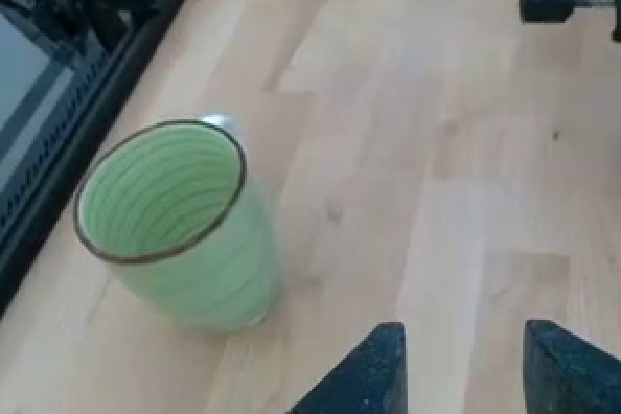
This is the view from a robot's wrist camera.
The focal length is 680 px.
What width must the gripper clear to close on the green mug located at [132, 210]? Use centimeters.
7.7
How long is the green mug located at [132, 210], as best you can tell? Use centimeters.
11.4
